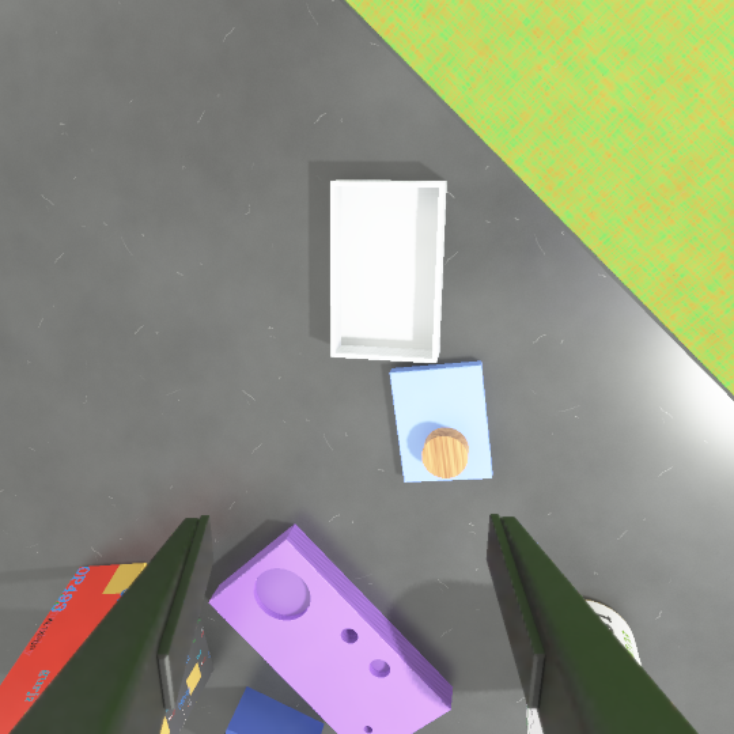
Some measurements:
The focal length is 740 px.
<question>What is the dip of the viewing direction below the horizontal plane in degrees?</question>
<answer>71</answer>
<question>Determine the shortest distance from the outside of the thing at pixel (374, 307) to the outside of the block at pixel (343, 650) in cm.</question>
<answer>12.4</answer>
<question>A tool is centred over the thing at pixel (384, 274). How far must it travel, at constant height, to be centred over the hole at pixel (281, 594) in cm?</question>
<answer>21.8</answer>
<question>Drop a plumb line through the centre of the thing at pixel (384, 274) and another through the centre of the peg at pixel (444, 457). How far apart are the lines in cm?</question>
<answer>11.0</answer>
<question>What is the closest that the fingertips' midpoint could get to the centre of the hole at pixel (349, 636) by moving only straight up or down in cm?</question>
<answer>22.5</answer>
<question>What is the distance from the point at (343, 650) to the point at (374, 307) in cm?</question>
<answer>22.3</answer>
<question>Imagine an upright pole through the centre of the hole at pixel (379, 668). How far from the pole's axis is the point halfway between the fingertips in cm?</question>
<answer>24.3</answer>
